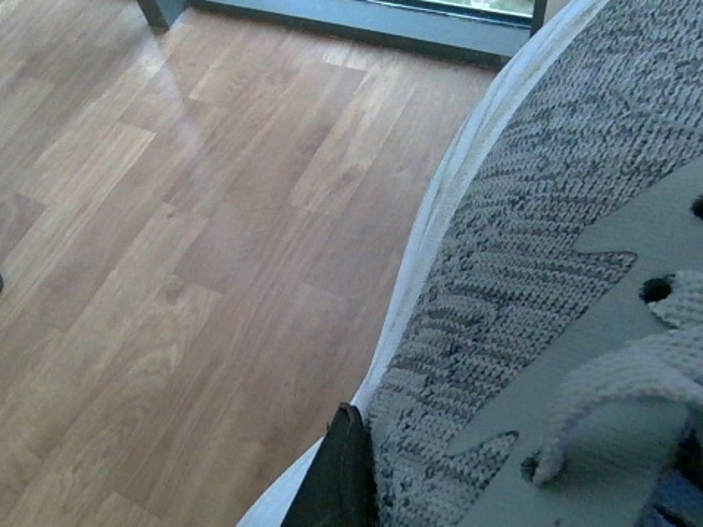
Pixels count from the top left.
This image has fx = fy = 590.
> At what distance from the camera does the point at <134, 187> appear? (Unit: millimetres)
About 1014 millimeters.
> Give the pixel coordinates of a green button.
Not in this picture.
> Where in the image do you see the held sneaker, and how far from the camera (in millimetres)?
<549, 230>, 87 millimeters
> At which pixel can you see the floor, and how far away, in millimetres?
<137, 303>, 879 millimeters
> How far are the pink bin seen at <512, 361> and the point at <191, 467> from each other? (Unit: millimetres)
Not in frame.
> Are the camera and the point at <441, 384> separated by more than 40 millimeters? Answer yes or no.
Yes.
